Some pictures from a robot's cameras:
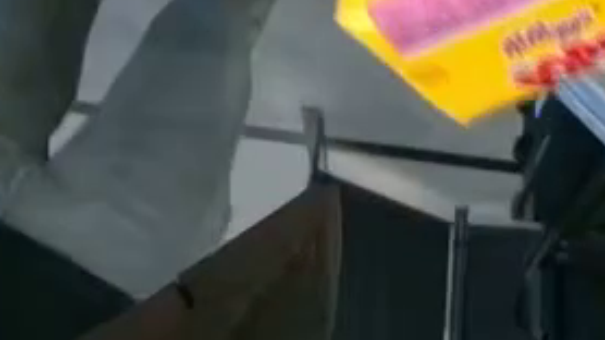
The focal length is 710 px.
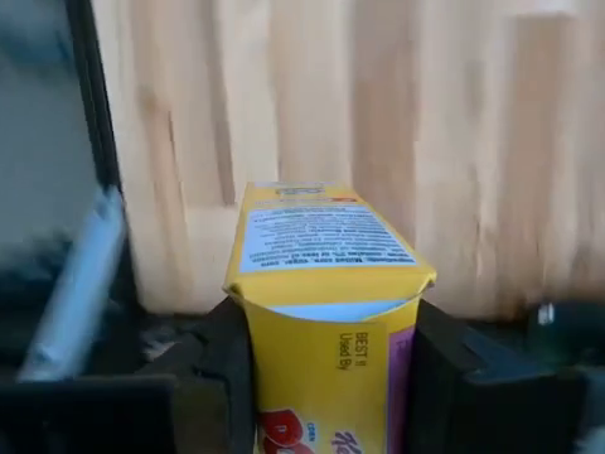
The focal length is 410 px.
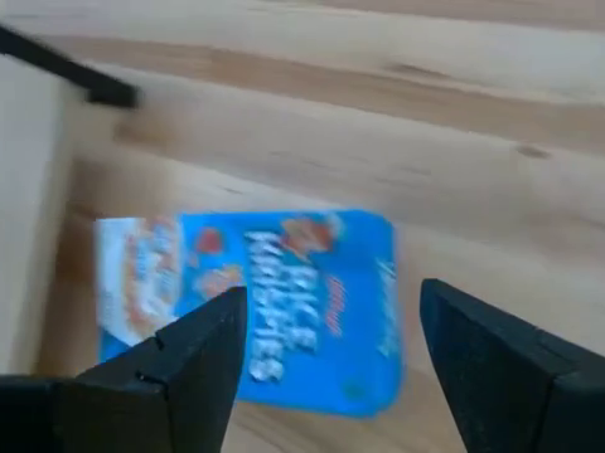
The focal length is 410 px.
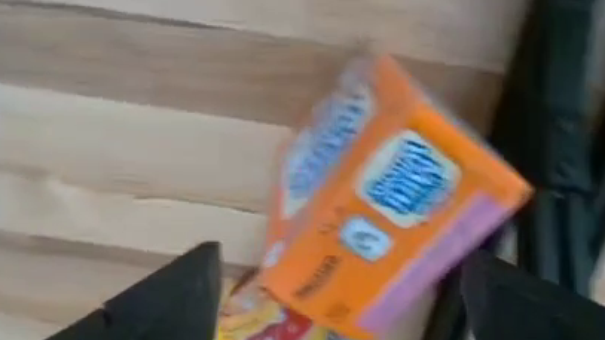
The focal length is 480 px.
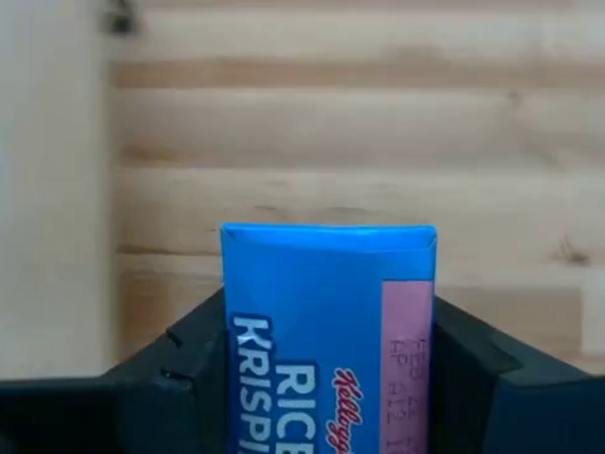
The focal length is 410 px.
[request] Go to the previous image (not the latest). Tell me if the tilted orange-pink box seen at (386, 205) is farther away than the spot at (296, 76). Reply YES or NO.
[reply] NO
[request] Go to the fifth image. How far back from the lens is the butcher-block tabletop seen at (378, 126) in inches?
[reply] About 9 inches from the camera.
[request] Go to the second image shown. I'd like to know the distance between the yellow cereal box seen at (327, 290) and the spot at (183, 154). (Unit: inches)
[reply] Roughly 10 inches in a straight line.
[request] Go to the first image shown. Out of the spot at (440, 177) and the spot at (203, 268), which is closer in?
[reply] Should be the spot at (203, 268).
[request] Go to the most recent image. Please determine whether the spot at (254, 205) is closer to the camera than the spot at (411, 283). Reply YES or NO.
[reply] NO
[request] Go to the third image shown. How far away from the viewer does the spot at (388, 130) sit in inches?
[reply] Approximately 7 inches.
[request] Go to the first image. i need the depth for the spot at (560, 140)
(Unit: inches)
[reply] 15 inches or so.
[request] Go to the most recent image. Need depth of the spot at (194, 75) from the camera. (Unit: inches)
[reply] It's 9 inches away.
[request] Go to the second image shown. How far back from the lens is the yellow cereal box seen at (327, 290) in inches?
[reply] Somewhere near 3 inches.
